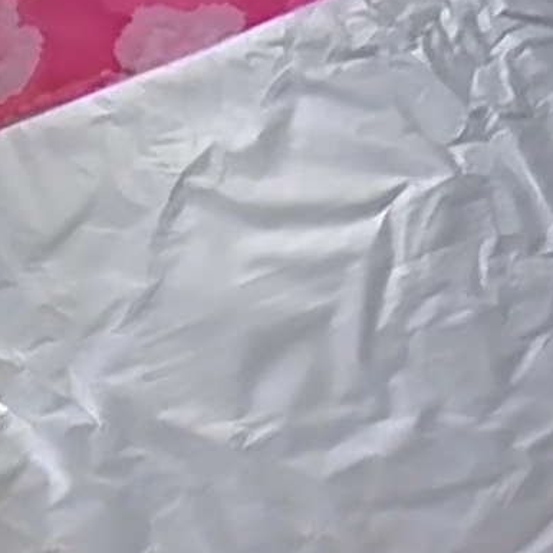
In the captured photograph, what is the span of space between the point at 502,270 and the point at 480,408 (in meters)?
0.061

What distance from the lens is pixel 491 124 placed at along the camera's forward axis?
0.433 m

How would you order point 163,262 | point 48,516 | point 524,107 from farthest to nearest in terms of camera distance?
point 524,107 → point 163,262 → point 48,516

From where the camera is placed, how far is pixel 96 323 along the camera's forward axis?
0.381 meters

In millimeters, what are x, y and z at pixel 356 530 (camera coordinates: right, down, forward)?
(28, 89, 349)

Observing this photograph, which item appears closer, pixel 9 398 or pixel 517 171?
pixel 9 398

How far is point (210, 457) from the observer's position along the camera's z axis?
14.11 inches

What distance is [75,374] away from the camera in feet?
1.217

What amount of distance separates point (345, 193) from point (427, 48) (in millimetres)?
86

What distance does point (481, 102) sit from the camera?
0.438m

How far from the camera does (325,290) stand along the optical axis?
15.47 inches

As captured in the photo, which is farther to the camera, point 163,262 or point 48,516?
point 163,262

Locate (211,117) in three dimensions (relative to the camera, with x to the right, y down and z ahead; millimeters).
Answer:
(-28, -69, 429)

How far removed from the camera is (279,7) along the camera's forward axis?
0.469 meters

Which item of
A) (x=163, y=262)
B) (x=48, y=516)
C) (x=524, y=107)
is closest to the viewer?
(x=48, y=516)

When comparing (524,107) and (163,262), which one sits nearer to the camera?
(163,262)

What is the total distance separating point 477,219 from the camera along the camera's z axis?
412mm

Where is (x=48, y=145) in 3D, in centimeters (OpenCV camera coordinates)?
(-9.5, -5.4, 41.5)

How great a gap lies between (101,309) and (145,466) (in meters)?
0.065

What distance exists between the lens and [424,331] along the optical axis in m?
0.387

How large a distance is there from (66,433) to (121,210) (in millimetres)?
95

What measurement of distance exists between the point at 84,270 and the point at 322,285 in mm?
94

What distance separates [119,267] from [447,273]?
13.1 centimetres
